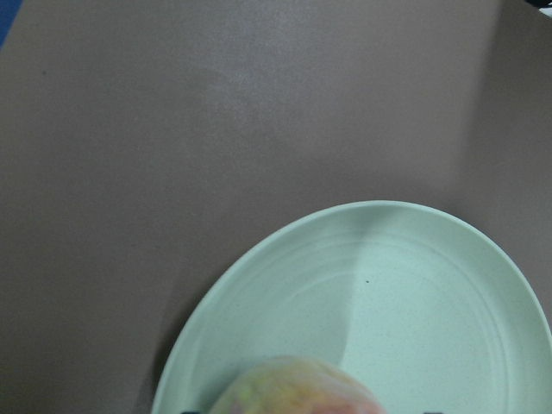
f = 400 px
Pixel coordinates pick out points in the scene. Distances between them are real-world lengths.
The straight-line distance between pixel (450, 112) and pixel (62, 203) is 0.226 m.
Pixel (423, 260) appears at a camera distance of 0.229 m.
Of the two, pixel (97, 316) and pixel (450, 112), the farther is pixel (450, 112).
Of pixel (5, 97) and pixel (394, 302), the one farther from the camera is pixel (394, 302).
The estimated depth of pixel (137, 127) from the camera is 0.196 m.
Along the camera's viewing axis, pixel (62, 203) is 0.186 m out.
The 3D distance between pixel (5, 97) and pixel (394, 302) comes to 0.223 m.
